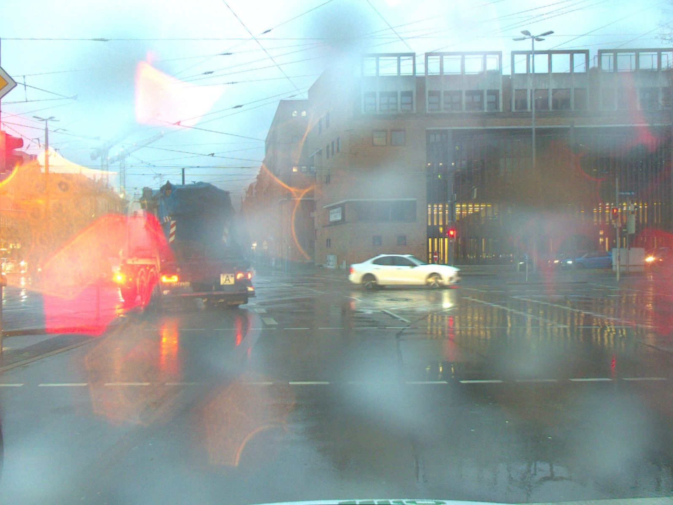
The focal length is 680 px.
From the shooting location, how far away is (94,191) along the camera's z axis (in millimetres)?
10946

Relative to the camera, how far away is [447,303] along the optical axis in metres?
28.2

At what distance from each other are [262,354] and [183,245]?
361 centimetres

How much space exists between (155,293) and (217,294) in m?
1.84

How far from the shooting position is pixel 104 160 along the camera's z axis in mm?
11015

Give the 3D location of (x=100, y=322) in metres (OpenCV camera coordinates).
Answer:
(-5.04, 1.42, 14.65)

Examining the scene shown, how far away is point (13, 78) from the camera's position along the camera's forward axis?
10.4 metres

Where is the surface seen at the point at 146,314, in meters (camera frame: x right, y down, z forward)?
(-4.90, 1.54, 17.69)

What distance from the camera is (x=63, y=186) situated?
35.7 feet

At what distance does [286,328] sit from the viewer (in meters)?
18.8

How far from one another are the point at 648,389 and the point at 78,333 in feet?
33.3

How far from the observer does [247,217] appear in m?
19.3

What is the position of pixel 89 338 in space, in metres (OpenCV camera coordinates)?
(-4.34, 1.45, 12.10)

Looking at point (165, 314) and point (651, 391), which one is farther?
point (165, 314)

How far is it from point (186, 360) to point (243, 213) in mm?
4201

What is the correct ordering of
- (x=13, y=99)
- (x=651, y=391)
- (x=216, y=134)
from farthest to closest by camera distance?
(x=216, y=134)
(x=13, y=99)
(x=651, y=391)

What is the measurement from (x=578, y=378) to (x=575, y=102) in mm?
67393

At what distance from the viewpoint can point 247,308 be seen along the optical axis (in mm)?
18585

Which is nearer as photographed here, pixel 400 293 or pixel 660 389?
pixel 660 389

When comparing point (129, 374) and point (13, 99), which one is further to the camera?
point (129, 374)

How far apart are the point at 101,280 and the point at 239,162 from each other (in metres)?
5.51

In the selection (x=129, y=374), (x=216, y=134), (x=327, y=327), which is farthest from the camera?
(x=129, y=374)

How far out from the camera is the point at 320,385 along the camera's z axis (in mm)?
7847
